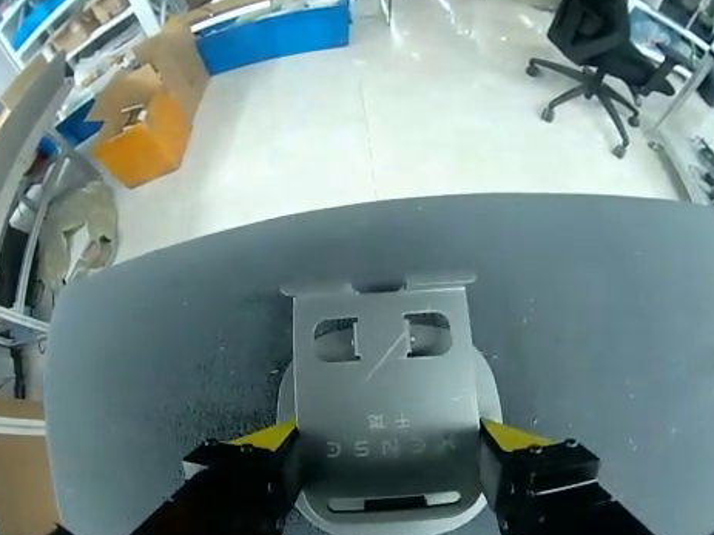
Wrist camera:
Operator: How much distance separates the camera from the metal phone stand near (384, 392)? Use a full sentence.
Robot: The range from the camera to the metal phone stand near (384, 392) is 9.3 cm.
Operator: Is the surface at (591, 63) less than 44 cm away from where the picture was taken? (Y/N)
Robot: N
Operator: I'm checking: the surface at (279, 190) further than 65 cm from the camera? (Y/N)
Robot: Y
